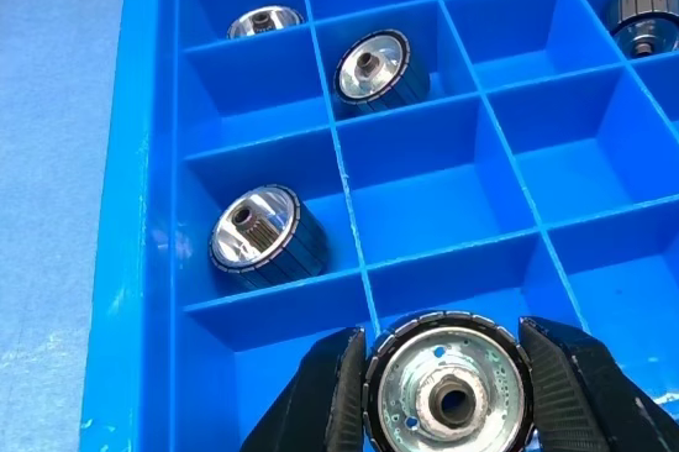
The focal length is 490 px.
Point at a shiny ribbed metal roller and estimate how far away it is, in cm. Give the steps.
Position in the image: (267, 237)
Edges: (210, 249), (319, 224)
Size in the image = √((319 − 210)² + (249 − 224)²) = 112 px
Actual size ≈ 3.5 cm
Depth = focal length × actual size ÷ size in the image = 490 × 3.5 ÷ 112 = 15.3 cm
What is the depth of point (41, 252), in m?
0.19
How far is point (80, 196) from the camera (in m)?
0.20
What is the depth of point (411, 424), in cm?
10.6
